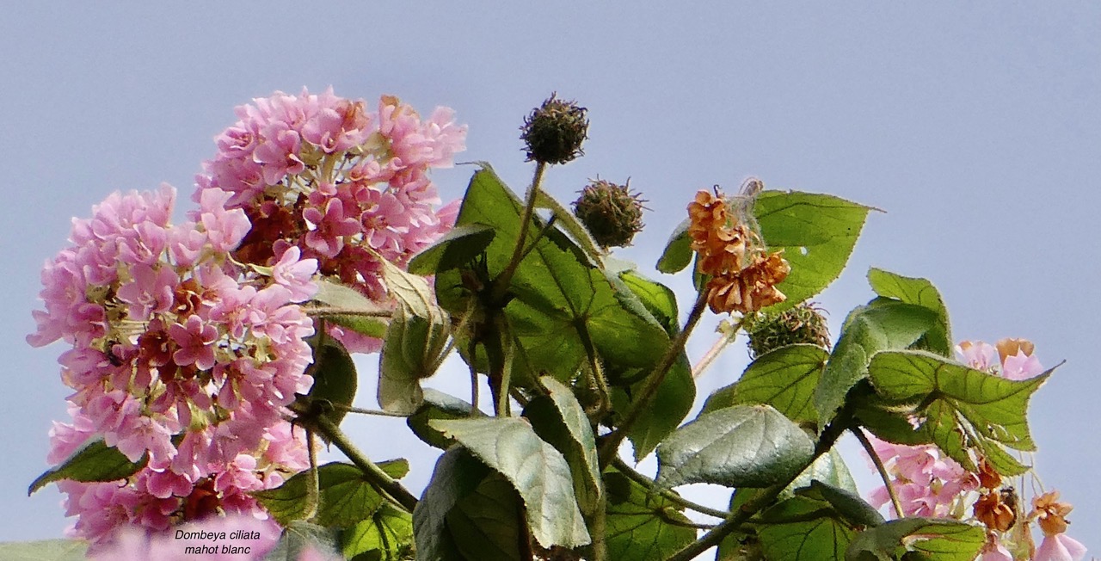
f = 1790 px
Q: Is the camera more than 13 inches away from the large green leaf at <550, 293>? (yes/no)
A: yes
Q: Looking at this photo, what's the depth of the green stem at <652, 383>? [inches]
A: 24.0
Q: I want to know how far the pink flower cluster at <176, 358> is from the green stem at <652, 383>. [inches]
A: 6.3
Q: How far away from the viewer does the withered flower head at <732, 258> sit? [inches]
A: 24.0
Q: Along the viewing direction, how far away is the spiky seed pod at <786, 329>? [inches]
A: 27.4
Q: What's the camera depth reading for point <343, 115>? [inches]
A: 24.8
